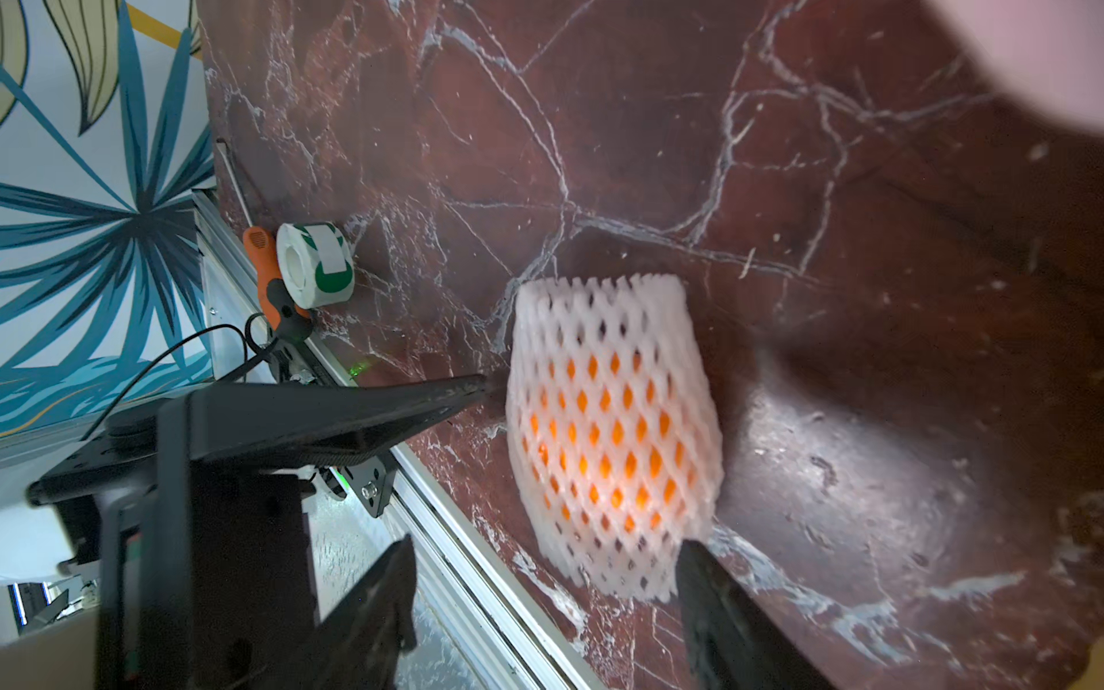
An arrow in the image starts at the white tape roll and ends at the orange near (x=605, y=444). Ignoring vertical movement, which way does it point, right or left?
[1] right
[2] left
[1]
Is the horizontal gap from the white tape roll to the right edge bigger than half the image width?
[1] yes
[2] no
[1]
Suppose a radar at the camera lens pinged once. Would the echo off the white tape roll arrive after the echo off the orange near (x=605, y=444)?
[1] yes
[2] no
[1]
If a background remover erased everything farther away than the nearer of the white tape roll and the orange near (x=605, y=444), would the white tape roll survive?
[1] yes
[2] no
[2]
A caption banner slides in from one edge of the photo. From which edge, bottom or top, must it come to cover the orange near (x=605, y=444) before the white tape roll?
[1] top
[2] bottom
[2]
